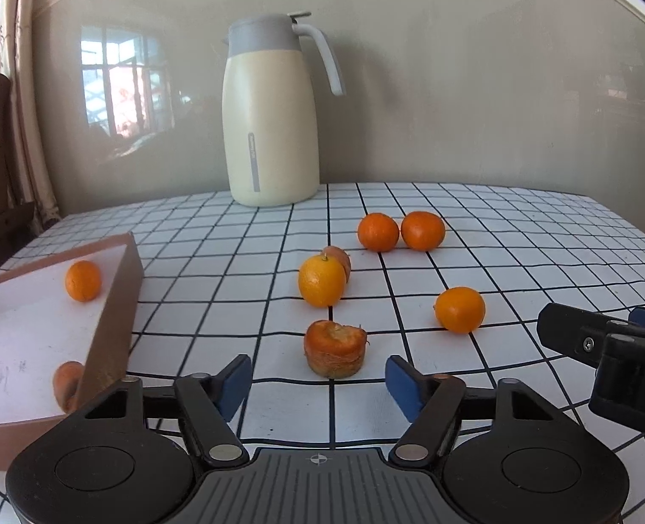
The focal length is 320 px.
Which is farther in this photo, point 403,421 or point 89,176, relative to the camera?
point 89,176

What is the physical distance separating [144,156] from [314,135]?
1.146ft

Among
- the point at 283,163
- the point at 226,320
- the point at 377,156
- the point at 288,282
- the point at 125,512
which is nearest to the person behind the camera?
the point at 125,512

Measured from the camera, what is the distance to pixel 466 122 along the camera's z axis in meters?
0.493

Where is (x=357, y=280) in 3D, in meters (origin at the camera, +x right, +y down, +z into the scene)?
(0.029, 0.015, 0.261)

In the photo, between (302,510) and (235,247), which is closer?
(302,510)

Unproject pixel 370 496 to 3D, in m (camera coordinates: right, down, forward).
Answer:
(0.009, 0.042, 0.045)

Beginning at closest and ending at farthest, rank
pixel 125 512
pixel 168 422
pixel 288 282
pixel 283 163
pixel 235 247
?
pixel 125 512
pixel 168 422
pixel 288 282
pixel 235 247
pixel 283 163

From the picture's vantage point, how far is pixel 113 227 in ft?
1.383

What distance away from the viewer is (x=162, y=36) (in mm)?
419

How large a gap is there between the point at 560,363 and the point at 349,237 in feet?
0.775

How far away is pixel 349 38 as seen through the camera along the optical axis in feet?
1.430

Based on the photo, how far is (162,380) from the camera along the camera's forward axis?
170 mm

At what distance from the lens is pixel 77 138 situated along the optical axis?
0.498m

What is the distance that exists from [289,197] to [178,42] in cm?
37.9

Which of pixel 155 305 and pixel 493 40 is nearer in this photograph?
pixel 155 305

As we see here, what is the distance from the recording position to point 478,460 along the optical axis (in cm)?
5.1

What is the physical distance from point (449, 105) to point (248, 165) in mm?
362

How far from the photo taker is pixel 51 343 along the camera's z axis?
7.41 inches

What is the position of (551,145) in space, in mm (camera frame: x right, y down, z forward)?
(465, -247, 494)

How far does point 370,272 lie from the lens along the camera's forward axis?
27.1 centimetres

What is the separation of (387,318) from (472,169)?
44.7 cm

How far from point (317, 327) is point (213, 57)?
0.515m
